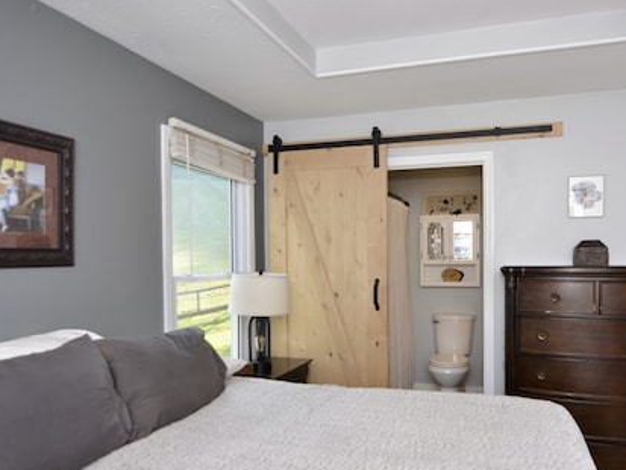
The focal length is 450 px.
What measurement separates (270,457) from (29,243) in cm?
131

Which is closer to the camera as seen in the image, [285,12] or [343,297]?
[285,12]

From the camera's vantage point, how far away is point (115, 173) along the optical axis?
2.35 m

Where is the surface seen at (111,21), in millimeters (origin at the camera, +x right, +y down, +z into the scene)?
(-854, -919, 2214)

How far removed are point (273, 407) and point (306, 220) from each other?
187 centimetres

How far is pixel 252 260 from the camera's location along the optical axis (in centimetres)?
343

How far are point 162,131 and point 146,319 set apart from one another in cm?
100

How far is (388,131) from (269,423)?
2.34m

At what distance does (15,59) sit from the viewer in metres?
1.97

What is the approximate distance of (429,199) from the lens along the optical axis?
4.38 metres

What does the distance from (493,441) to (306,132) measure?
2.73m

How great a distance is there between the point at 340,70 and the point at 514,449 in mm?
2178

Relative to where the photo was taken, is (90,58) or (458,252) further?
(458,252)

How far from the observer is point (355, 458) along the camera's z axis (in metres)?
1.26

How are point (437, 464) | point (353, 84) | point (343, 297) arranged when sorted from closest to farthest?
1. point (437, 464)
2. point (353, 84)
3. point (343, 297)

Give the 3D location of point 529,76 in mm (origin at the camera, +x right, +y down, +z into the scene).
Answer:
(1279, -928, 2576)

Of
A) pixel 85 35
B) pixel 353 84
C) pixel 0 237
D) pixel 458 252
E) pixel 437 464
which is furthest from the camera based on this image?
pixel 458 252

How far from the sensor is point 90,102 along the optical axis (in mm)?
2253

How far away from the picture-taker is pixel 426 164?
321 centimetres

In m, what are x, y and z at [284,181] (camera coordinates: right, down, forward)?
(-0.19, -0.40, 3.57)

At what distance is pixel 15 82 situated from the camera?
1.97m

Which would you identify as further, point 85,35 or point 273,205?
point 273,205

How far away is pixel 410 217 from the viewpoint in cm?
447
